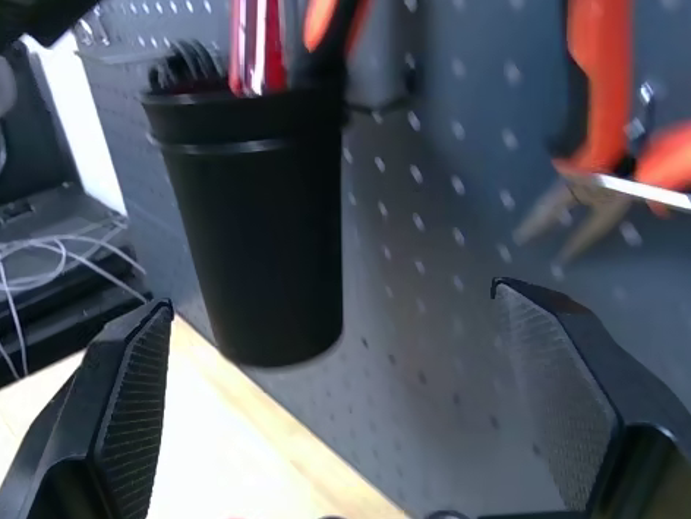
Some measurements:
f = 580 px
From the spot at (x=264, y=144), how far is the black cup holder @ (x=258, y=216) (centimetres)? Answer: 3.0
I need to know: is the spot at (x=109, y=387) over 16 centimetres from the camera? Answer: No.
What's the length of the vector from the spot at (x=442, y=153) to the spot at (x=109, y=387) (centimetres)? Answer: 19.6
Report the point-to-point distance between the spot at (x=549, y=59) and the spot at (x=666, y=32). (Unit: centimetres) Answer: 3.8
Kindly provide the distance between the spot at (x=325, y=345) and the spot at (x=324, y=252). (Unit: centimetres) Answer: 4.9
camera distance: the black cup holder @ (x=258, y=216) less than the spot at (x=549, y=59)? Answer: No.
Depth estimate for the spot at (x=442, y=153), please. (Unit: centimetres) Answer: 25.5
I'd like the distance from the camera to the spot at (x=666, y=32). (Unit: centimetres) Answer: 16.9
